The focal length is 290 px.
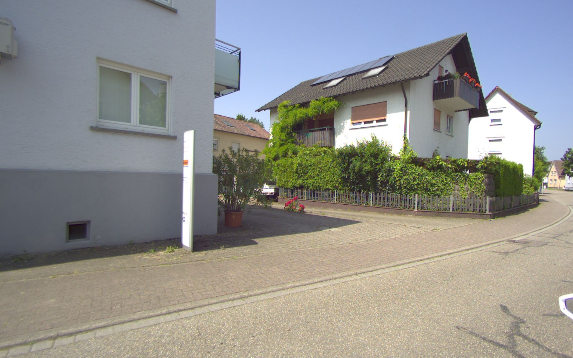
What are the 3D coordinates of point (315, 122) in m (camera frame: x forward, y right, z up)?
(23.37, 2.09, 4.50)

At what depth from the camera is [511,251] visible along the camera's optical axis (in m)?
6.63

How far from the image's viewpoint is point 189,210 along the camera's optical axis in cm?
573

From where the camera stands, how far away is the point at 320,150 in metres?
18.8

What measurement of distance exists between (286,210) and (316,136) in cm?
802

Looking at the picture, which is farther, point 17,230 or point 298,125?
point 298,125

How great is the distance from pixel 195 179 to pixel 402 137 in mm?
12478

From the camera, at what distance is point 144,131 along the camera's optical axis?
631cm

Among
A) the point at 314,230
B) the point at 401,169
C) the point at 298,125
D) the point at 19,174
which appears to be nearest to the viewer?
the point at 19,174

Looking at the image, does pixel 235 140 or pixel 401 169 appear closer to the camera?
pixel 401 169

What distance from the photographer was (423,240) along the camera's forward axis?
739 cm

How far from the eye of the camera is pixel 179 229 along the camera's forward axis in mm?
6802

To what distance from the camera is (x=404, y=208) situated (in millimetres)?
13391

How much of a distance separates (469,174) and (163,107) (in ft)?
41.4

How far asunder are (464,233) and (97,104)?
9.90 meters

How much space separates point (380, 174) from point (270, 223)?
714 cm

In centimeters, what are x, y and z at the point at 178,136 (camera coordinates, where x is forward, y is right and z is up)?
(688, -259, 101)

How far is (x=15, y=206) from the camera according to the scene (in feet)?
16.0

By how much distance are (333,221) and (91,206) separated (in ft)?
23.7

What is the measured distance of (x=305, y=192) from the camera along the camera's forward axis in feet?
57.9

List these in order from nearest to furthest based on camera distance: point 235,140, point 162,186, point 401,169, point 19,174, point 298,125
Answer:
point 19,174, point 162,186, point 401,169, point 298,125, point 235,140

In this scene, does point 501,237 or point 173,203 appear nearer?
point 173,203

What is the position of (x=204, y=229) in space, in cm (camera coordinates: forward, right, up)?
(725, -208, -115)
